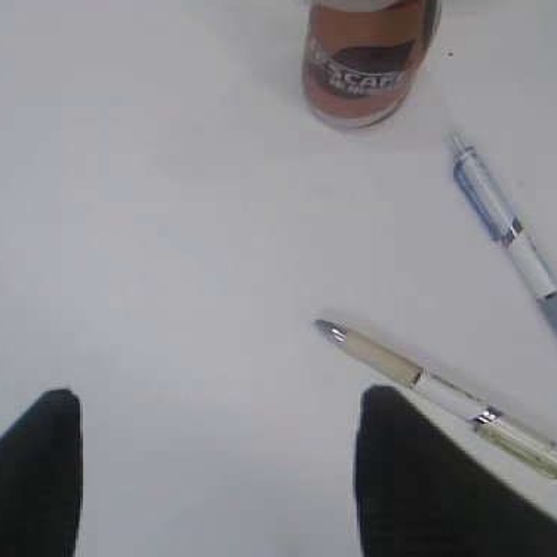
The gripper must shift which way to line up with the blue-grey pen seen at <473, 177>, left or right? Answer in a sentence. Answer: The side of the gripper that the blue-grey pen seen at <473, 177> is on is the right.
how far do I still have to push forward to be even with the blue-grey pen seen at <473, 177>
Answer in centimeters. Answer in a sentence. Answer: Along the tool axis, the blue-grey pen seen at <473, 177> sits beyond the tool tip by 26cm.
